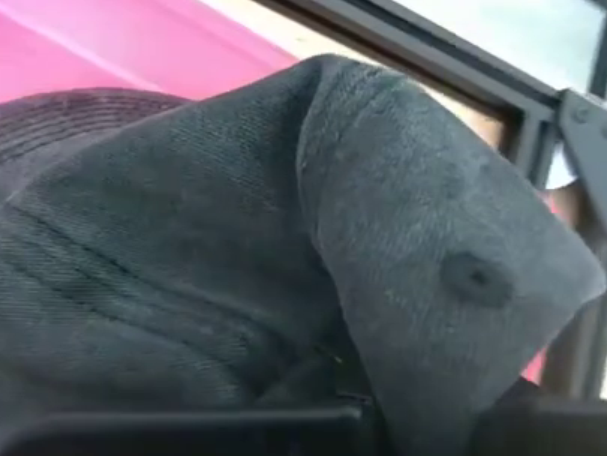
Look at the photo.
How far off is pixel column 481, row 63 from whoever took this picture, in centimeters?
About 21.6 centimeters from the camera.

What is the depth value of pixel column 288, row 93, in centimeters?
Pixel column 288, row 93 sits about 9.5 centimeters away.

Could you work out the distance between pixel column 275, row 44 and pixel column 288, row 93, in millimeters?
My estimate is 117 millimeters.

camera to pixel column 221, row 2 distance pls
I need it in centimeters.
It's 20.0 centimeters away.

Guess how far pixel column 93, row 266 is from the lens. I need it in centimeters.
That's 10.2 centimeters.

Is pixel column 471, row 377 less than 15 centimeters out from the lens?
Yes.

